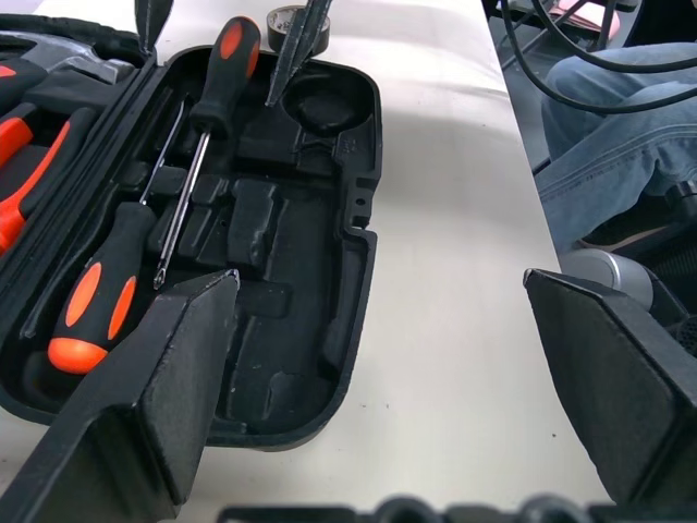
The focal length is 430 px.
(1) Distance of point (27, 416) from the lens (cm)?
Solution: About 15.3 cm
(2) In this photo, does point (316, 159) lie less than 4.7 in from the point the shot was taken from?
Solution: No
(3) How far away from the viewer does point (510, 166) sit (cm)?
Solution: About 28.8 cm
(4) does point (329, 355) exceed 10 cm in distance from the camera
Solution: Yes
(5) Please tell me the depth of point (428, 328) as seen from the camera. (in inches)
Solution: About 8.3 in
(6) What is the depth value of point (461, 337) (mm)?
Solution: About 211 mm
